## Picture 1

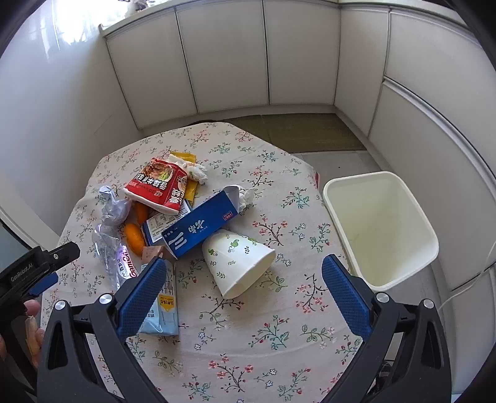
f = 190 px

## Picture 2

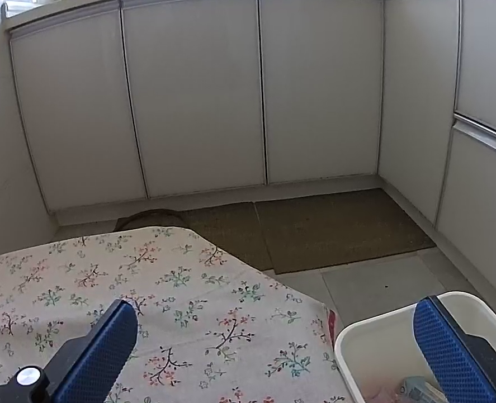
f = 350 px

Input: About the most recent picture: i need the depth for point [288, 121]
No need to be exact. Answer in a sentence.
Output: By my estimate, point [288, 121] is 1.06m from the camera.
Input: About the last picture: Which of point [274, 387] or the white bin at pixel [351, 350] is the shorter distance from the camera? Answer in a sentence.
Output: In the depth comparison of point [274, 387] and the white bin at pixel [351, 350], the closer one is point [274, 387].
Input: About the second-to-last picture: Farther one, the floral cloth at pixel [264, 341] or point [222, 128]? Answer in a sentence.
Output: Of the floral cloth at pixel [264, 341] and point [222, 128], the one sitting further away is point [222, 128].
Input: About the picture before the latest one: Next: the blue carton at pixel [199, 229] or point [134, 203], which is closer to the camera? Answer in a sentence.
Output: Of the blue carton at pixel [199, 229] and point [134, 203], the one in front from the camera's view is the blue carton at pixel [199, 229].
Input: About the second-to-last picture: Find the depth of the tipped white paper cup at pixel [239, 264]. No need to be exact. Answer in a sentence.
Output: The tipped white paper cup at pixel [239, 264] appears at a camera distance of 0.22m.
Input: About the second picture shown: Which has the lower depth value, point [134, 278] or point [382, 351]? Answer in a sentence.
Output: For point [134, 278] versus point [382, 351], closer to the camera is point [382, 351].
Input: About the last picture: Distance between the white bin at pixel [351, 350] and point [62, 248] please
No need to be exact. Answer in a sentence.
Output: The segment joining the white bin at pixel [351, 350] and point [62, 248] has a length of 0.49m.
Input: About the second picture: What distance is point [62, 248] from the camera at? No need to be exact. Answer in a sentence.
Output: Seen from the camera, point [62, 248] lies at a depth of 0.55m.
